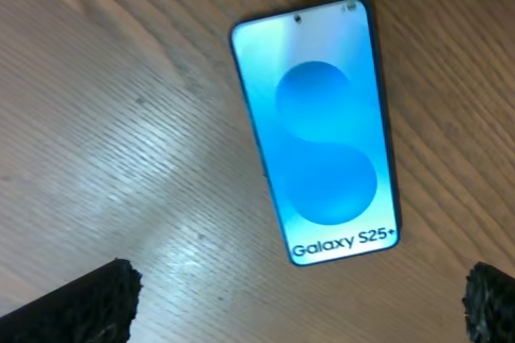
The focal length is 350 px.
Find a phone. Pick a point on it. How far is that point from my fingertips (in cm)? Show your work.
Where the fingertips would meet: pixel (300, 281), depth ≈ 9.5 cm
Phone: pixel (305, 48), depth ≈ 18.6 cm
Ahead = object depth - fingertip depth = 18.6 - 9.5 = 9.1 cm
Right of the fingertips ≈ 0.2 cm
Down from the fingertips ≈ -9.3 cm
Total distance = √(ahead² + right² + down²) = √(9.1² + 0.2² + (-9.3)²) = 13.0 cm
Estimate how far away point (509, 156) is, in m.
0.228
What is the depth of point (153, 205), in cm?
21.9
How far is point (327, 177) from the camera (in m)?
0.213
